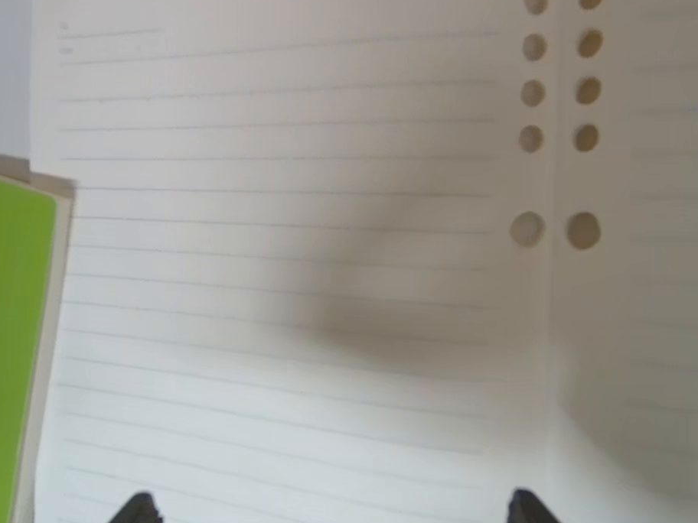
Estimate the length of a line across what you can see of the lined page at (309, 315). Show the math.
Physical size ≈ 13.9 cm
Opposite edges: (61, 317), (543, 315)
Apparent size = √((543 − 61)² + (317 − 315)²) = 482 px
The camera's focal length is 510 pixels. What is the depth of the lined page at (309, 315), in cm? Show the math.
Depth = focal length × physical size ÷ apparent size = 510 × 13.9 ÷ 482 = 14.7 cm
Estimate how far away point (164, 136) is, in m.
0.150
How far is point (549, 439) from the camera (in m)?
0.126
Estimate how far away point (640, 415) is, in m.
0.120
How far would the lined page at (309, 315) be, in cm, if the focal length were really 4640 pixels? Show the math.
Depth = focal length × physical size ÷ apparent size = 4640 × 13.9 ÷ 482 = 133.8 cm
